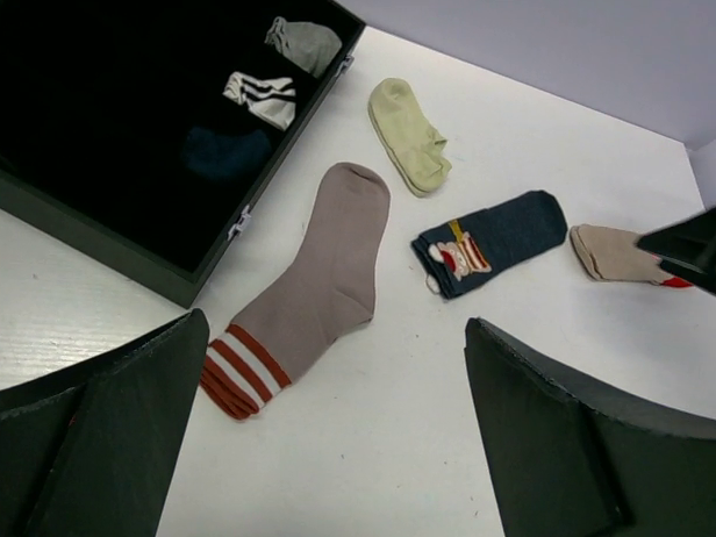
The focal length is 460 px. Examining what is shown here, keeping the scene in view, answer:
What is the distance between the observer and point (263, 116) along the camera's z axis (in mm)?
439

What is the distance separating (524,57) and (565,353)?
42.3cm

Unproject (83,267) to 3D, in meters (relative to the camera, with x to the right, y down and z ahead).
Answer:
(-0.228, 0.000, 0.372)

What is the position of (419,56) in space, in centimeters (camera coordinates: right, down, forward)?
(8.4, -29.3, 62.9)

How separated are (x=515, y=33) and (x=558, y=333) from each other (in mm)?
407

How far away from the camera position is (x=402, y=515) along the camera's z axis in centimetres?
40.8

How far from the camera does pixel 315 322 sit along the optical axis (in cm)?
42.9

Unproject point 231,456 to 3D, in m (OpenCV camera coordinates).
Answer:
(-0.103, 0.154, 0.369)

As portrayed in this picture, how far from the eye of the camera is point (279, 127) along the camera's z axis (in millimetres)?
448

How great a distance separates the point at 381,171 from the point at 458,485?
345 mm

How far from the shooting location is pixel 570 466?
7.8cm

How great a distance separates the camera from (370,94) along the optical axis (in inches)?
22.34

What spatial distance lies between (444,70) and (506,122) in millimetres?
115

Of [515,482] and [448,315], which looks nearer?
[515,482]

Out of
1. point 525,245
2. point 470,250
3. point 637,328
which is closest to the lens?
point 470,250

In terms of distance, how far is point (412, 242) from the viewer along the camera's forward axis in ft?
1.665

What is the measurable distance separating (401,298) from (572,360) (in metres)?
0.239

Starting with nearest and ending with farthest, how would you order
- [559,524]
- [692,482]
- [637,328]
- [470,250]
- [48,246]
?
1. [692,482]
2. [559,524]
3. [48,246]
4. [470,250]
5. [637,328]

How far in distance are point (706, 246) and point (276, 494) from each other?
0.444 meters

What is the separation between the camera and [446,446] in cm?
44.8

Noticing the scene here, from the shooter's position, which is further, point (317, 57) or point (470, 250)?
point (470, 250)

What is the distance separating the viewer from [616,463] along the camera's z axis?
0.211 ft

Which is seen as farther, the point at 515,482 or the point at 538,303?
the point at 538,303
